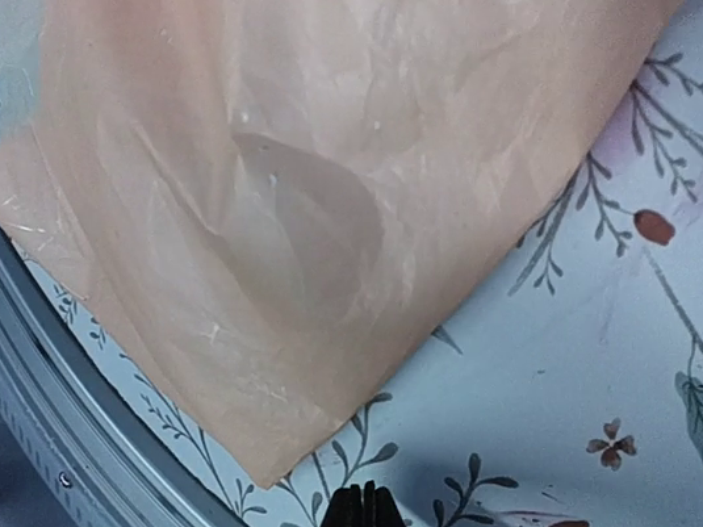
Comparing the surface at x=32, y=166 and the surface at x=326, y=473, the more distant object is the surface at x=32, y=166.
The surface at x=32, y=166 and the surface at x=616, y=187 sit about 18cm from each other.
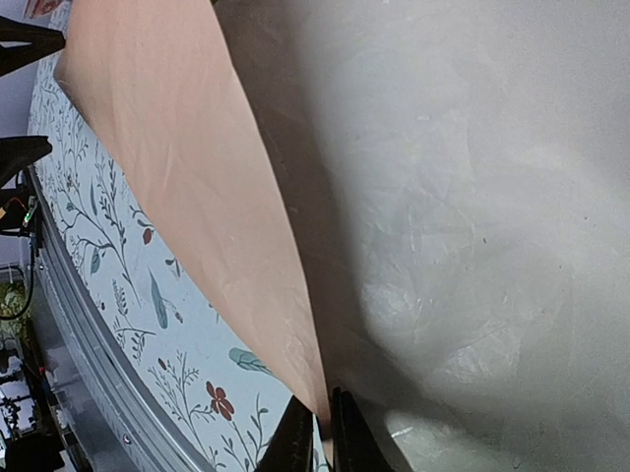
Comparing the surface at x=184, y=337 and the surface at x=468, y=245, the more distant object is the surface at x=184, y=337.
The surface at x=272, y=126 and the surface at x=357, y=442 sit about 9cm from each other.
